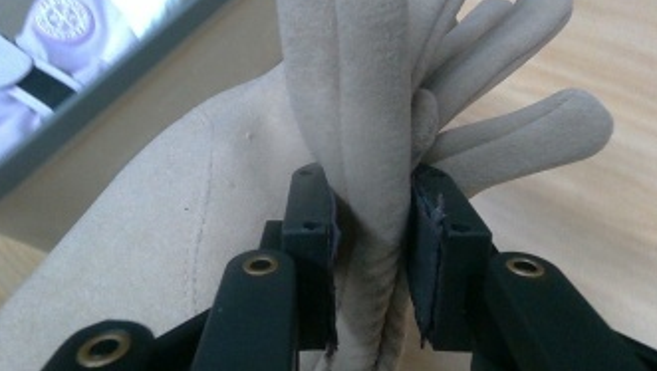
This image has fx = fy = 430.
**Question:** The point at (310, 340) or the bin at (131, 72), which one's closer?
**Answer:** the point at (310, 340)

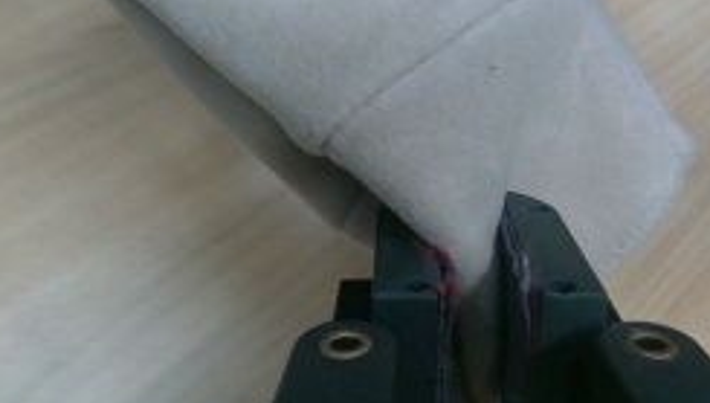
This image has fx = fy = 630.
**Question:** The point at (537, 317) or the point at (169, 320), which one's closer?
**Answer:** the point at (537, 317)

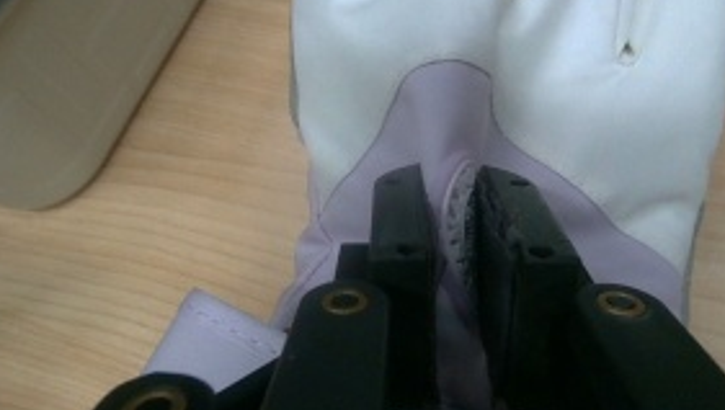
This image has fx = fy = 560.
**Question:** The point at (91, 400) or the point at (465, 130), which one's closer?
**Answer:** the point at (465, 130)

